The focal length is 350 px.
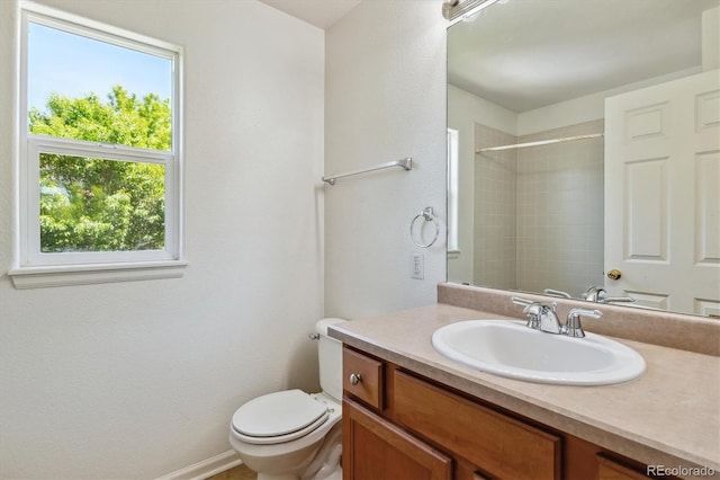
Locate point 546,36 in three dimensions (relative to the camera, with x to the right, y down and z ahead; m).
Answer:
(0.65, -0.71, 1.23)

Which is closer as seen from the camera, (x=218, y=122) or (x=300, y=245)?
(x=218, y=122)

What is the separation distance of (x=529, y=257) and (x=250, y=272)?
1369 millimetres

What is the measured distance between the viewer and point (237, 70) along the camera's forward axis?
185 cm

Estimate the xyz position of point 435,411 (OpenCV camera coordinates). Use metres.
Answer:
(0.18, 0.41, 0.84)

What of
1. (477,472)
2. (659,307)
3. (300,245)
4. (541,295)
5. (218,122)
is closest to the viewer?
(477,472)

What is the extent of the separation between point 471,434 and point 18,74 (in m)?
1.96

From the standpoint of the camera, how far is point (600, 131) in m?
1.10

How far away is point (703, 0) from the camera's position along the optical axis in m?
0.93

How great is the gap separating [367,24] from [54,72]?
4.74 ft

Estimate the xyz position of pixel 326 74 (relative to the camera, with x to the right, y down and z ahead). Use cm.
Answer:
(-21, -102, 218)

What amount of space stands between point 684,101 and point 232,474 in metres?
2.31

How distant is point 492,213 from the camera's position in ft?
4.67

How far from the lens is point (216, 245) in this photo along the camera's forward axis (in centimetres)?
179

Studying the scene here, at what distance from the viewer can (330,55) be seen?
2.15 meters

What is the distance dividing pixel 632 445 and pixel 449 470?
41cm

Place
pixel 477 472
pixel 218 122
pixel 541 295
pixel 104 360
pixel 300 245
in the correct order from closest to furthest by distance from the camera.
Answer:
pixel 477 472 < pixel 541 295 < pixel 104 360 < pixel 218 122 < pixel 300 245

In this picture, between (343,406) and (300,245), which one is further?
(300,245)

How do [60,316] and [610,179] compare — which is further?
[60,316]

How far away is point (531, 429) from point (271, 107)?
1898 mm

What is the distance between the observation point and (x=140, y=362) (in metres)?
1.59

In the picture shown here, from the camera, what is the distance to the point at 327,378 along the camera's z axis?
6.03ft

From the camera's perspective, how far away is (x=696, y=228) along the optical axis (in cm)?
92
